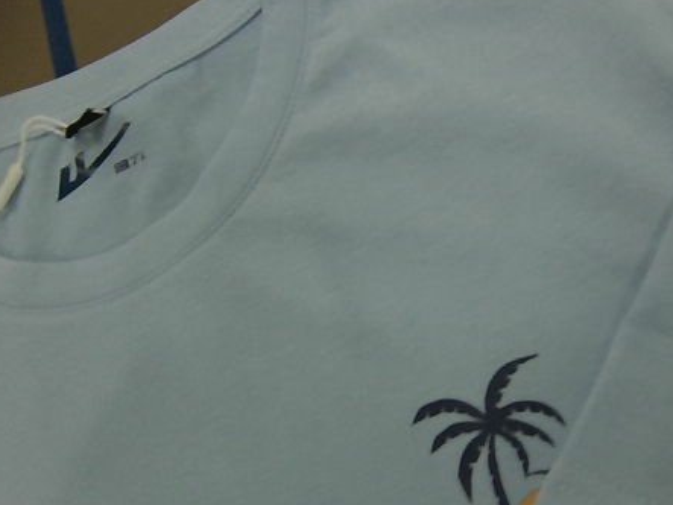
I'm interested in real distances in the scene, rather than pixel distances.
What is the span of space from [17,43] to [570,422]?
0.26 m

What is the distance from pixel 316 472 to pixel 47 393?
10.2 centimetres

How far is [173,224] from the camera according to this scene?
248 mm

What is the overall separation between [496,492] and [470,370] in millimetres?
34

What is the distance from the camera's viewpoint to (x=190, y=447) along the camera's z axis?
0.22 metres

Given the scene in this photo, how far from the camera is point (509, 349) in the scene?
19.9 cm

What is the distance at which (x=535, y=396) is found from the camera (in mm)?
193

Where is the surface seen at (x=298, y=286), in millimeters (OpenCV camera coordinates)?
(-12, 11, 226)

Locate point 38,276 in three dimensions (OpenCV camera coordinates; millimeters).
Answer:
(-108, 9, 261)

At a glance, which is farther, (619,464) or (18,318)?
(18,318)

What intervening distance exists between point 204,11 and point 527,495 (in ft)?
0.68

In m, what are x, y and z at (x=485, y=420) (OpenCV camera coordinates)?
(0.042, 0.047, 0.196)

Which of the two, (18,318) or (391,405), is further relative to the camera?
(18,318)

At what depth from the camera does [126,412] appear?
0.764ft

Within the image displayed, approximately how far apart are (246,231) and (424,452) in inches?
3.67

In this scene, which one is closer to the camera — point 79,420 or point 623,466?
point 623,466

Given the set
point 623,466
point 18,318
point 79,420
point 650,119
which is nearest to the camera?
point 623,466

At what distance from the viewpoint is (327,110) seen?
0.24 meters

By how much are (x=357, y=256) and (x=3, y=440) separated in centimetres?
13.8

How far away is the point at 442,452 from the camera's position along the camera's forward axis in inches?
7.75

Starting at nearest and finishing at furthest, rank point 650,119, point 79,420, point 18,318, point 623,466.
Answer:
point 623,466, point 650,119, point 79,420, point 18,318

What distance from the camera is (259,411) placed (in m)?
0.22

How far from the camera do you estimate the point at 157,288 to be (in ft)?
0.80
